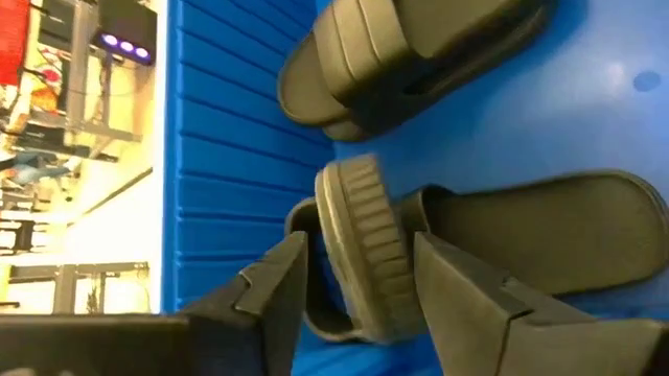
**If the hand keeps moving straight where it points, how far until the fingertips are level with the black slide at pixel 389,52 in metres?**
I'd say 0.166 meters.

**so is the black slide at pixel 389,52 left of the tool tip or what
Answer yes or no.**
No.

**Does the robot need to move its hand up or down, as its camera sees things, to point at the black slide at pixel 389,52?**
Move up in the image.

